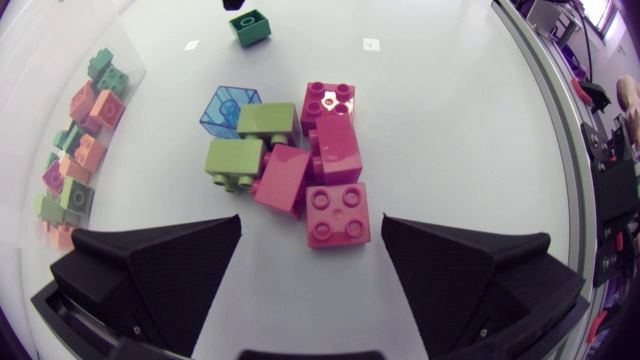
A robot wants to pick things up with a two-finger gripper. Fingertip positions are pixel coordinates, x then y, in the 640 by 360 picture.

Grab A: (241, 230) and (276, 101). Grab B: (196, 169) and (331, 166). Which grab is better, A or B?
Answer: A

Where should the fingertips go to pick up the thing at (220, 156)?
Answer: [[230, 211], [360, 139]]

